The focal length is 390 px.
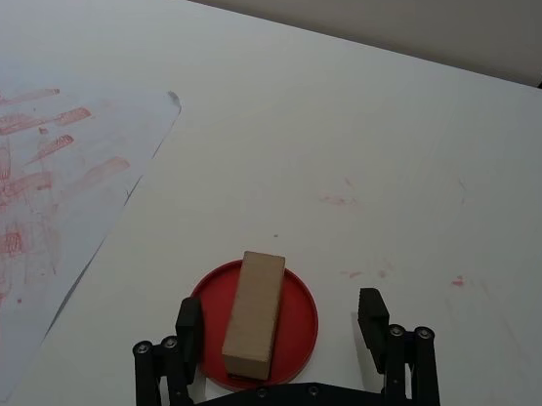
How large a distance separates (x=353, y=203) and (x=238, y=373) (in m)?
0.12

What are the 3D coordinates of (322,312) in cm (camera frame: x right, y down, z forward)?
(2.6, 5.6, 19.6)

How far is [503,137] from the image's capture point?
0.910 ft

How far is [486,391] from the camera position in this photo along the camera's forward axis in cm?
17.7

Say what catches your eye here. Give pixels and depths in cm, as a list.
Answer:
- pale tan wooden stamp block (254,313): 16.1 cm

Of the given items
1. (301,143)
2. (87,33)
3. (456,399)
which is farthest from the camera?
(87,33)

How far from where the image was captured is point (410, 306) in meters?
0.20

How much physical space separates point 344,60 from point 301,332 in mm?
229

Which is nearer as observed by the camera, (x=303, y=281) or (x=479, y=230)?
(x=303, y=281)

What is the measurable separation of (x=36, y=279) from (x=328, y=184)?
0.17m

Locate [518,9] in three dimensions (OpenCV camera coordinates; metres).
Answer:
(0.187, -0.147, 0.289)

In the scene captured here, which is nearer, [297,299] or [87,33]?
[297,299]

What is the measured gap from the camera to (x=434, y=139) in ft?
0.90

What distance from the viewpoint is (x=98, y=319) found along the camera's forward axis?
188 millimetres

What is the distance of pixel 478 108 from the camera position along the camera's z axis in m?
0.29

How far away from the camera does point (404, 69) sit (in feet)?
1.03

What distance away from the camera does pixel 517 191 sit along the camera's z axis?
0.25 metres

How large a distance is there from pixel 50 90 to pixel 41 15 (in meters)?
0.10
